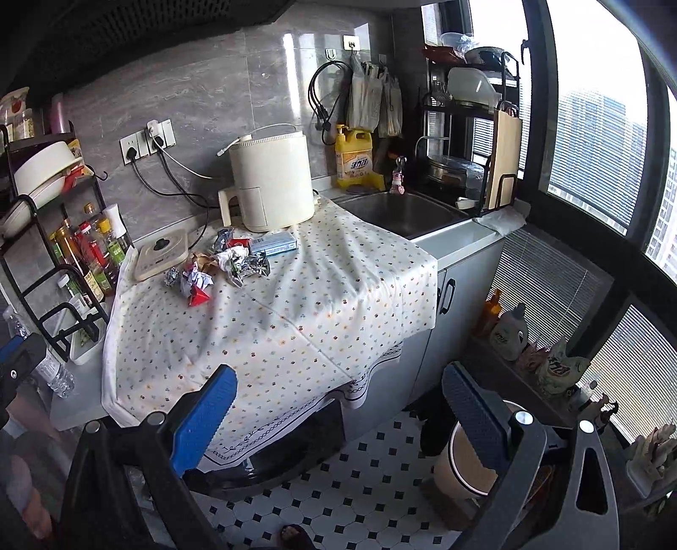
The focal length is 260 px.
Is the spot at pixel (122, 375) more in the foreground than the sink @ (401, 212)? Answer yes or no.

yes

